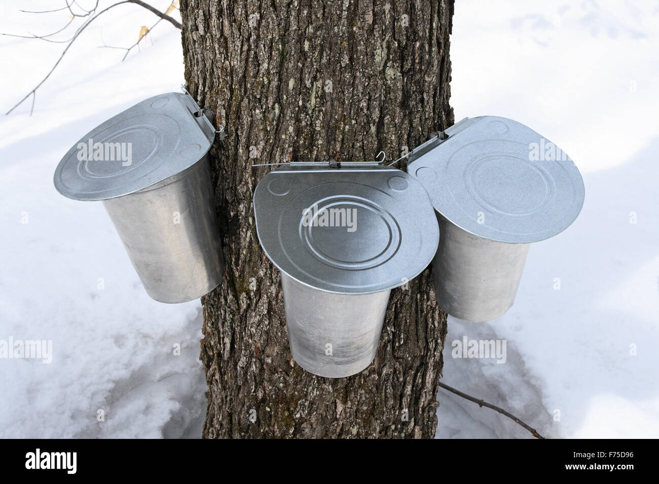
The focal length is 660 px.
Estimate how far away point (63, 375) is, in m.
1.433
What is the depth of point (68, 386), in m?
1.421
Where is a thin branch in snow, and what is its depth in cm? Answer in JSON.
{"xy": [493, 407], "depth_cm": 146.8}
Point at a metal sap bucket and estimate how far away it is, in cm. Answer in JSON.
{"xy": [342, 253], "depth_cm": 88.7}
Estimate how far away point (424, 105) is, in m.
1.035
